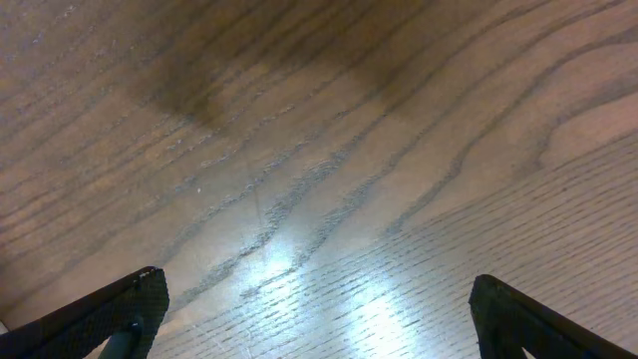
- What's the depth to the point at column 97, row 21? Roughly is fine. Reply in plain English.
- Depth: 13 cm.
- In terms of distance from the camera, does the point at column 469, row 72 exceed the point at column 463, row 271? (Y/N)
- N
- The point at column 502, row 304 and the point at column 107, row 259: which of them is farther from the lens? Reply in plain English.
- I think the point at column 107, row 259.
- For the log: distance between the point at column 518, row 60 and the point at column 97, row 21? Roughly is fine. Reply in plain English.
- Close to 18 cm.
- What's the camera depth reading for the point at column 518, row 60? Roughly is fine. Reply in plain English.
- Its depth is about 14 cm.
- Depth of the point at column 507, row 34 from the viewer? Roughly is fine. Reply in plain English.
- 13 cm, roughly.
